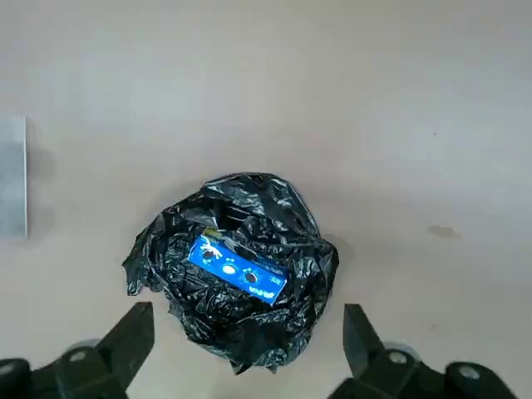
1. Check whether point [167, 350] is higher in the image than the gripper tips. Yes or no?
No.
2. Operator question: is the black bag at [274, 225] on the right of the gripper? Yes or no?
Yes.
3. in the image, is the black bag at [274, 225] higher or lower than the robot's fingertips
In the image, the black bag at [274, 225] appears higher than the robot's fingertips.
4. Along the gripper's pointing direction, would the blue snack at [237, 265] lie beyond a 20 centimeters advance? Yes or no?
Yes.
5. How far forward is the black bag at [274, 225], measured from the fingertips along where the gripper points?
Around 36.6 centimeters forward.
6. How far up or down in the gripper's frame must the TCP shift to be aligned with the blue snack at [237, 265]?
Move the gripper 11.0 centimeters down.
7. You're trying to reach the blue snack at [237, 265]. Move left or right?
It's left for the blue snack at [237, 265].
